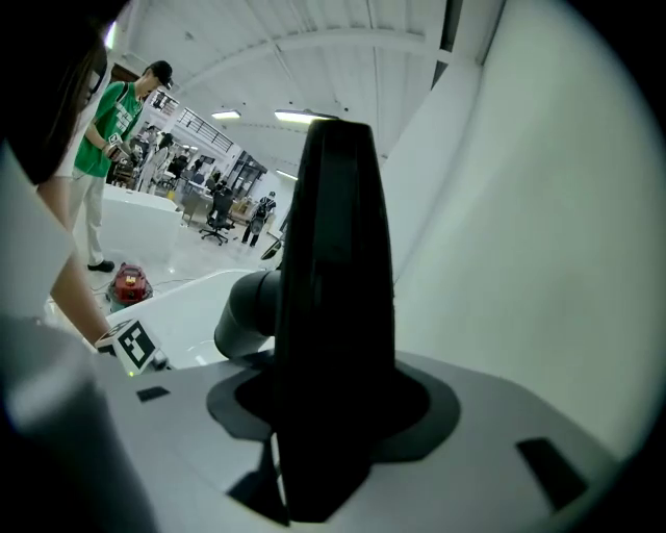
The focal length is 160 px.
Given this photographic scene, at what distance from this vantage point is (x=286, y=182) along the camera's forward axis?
6447mm

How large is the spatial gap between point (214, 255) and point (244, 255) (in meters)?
0.78

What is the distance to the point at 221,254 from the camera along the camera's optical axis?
8.801ft

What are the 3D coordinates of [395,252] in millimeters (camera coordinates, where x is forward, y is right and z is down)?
(422, 175, -42)

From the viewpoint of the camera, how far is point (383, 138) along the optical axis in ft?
6.17

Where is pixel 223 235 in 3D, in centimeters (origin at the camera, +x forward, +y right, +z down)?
(326.9, -263.6, -75.8)

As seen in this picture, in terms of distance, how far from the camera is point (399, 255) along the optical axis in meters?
0.42

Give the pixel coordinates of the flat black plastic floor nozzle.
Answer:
[333,259]

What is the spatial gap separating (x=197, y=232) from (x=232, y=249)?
891 millimetres

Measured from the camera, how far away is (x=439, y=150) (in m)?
0.38

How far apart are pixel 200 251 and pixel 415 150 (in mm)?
3287

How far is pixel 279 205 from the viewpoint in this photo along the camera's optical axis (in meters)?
6.67

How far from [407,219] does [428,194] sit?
104mm

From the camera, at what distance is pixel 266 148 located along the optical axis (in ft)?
13.49

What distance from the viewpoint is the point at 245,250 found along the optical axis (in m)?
3.55
